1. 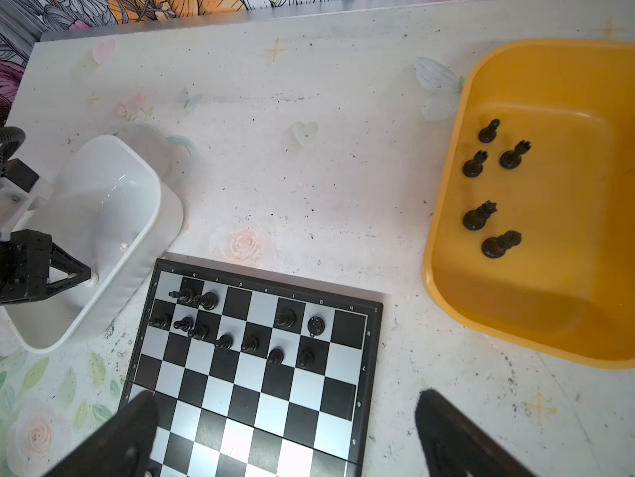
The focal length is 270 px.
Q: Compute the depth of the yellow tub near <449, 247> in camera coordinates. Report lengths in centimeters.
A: 29.5 centimeters
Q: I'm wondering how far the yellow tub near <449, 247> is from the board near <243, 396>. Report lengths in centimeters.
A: 26.3 centimeters
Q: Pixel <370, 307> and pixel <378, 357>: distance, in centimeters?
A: 5.0 centimeters
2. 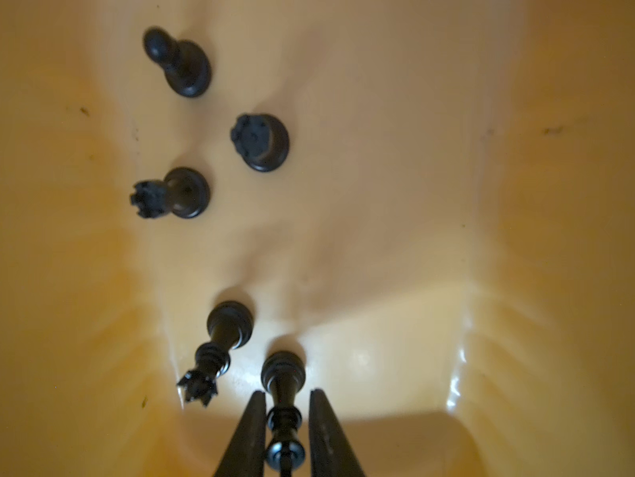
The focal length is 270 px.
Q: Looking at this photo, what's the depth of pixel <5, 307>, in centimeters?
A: 5.6 centimeters
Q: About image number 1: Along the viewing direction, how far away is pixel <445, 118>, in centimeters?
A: 33.5 centimeters
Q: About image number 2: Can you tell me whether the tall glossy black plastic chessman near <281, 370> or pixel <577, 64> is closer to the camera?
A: pixel <577, 64>
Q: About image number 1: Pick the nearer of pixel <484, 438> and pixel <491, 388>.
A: pixel <484, 438>
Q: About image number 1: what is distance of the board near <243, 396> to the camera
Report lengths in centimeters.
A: 27.2 centimeters
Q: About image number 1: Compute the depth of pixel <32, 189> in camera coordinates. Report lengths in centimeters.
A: 27.3 centimeters
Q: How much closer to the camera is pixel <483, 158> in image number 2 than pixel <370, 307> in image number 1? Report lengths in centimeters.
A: 17.5 centimeters
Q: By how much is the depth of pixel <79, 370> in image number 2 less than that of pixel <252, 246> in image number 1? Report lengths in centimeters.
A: 25.3 centimeters
